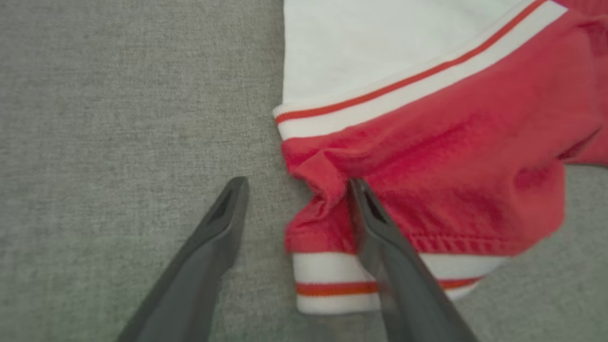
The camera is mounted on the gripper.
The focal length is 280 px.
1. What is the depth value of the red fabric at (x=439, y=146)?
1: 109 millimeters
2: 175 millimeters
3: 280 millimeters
1
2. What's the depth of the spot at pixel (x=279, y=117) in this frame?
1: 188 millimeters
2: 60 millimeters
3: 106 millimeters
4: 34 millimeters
3
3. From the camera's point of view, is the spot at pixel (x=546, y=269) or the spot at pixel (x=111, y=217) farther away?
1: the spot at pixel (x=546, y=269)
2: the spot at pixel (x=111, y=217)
1
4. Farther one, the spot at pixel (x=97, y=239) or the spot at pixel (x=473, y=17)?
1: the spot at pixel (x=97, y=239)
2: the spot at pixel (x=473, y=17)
2
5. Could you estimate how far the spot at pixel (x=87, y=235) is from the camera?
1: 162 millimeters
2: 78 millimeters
2
